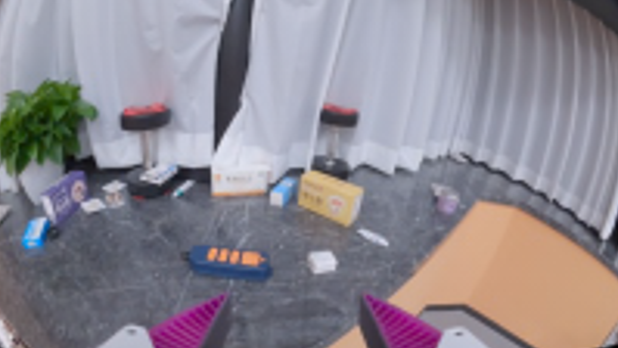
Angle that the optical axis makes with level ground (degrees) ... 22
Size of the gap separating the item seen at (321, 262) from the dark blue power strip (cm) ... 9.4
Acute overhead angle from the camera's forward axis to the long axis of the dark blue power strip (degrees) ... 81
